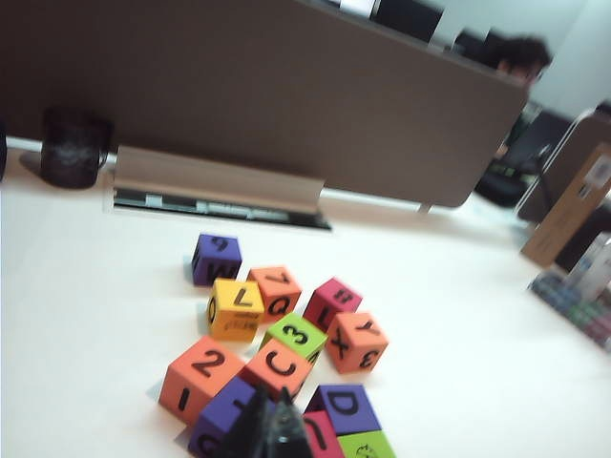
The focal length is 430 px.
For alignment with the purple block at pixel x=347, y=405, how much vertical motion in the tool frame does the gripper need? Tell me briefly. 0.264 metres down relative to the gripper axis.
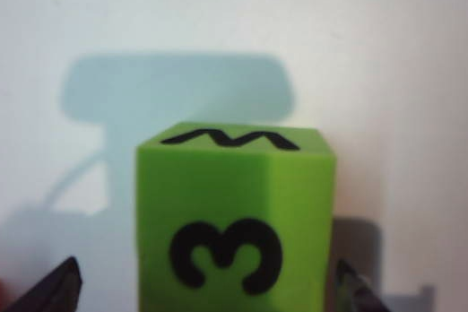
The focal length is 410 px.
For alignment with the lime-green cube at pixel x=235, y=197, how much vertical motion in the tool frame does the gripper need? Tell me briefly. 0.010 metres up relative to the gripper axis.
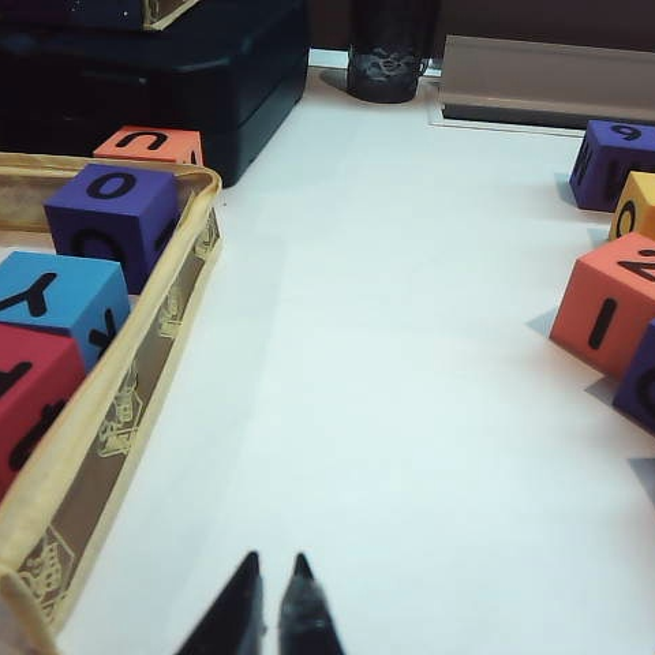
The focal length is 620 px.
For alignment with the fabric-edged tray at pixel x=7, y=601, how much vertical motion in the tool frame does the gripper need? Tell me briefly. 0.068 metres down relative to the gripper axis.
